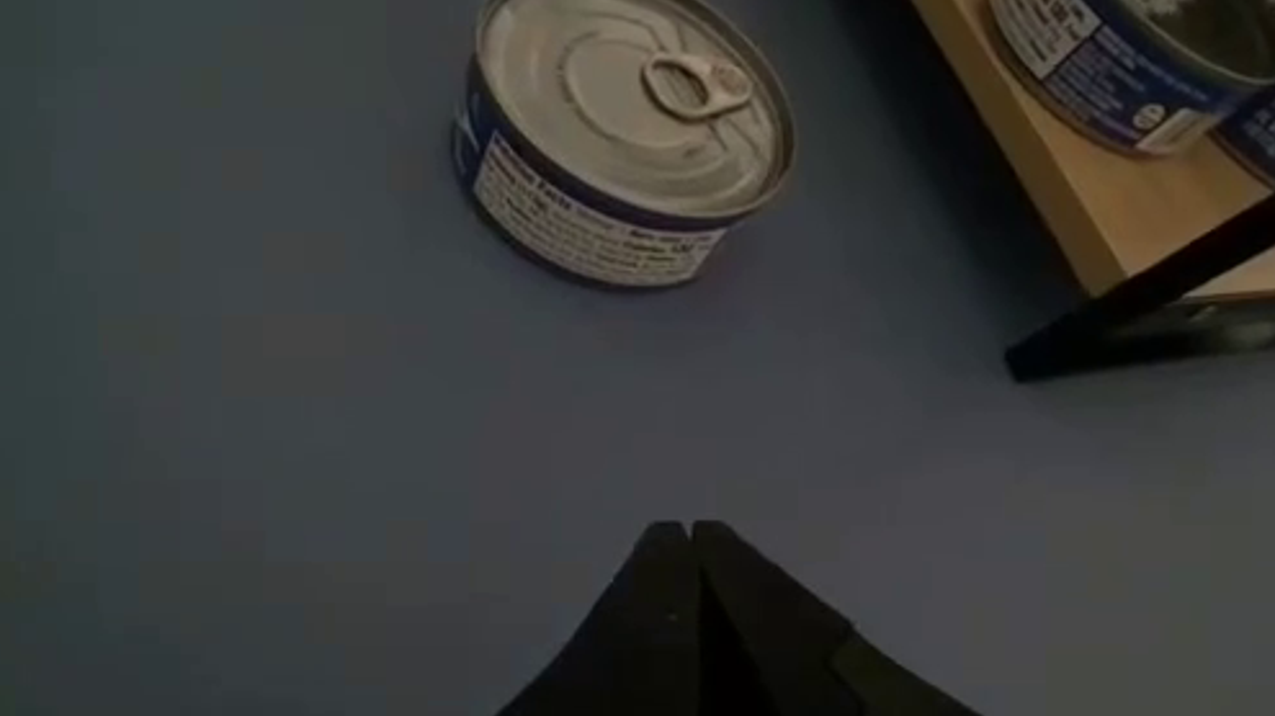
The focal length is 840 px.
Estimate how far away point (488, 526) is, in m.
0.174
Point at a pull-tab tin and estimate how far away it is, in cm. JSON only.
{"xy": [632, 119], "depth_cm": 20.1}
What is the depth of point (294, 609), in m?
0.153
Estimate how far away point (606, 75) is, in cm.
20.5
